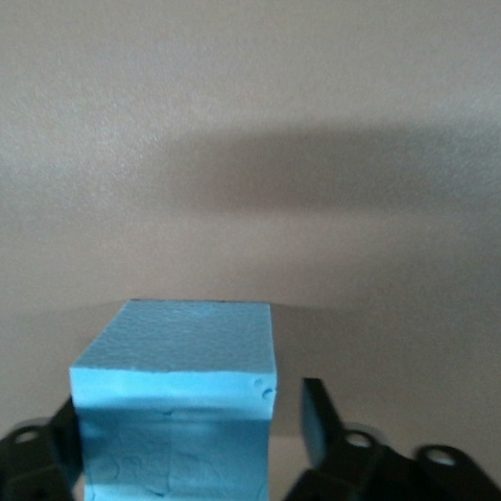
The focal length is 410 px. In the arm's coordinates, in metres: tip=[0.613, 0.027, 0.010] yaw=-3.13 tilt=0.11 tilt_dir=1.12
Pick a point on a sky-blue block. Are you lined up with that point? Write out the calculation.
Sky-blue block: pixel (174, 383)
Where the gripper would land: (204, 407)
Gap right in the image ~ -0.001 m
Gap up in the image ~ 0.037 m
Image right, in the arm's axes = (cos(yaw), sin(yaw)) = (cos(-3.13), sin(-3.13)) = (-1.000, -0.012)
Image up, in the arm's axes = (-sin(yaw), cos(yaw)) = (0.012, -1.000)
Move = gap right * image right + gap up * image up = -0.001 * (-1.000, -0.012) + 0.037 * (0.012, -1.000) = (0.001, -0.037) m
New position = tip + move = (0.613, 0.027) + (0.001, -0.037) = (0.614, -0.010) m
Distance to move = sqrt(0.001**2 + (-0.037)**2) = 0.037 m
Lined up (within 0.02 m)? 0.037 >= 0.02, so no
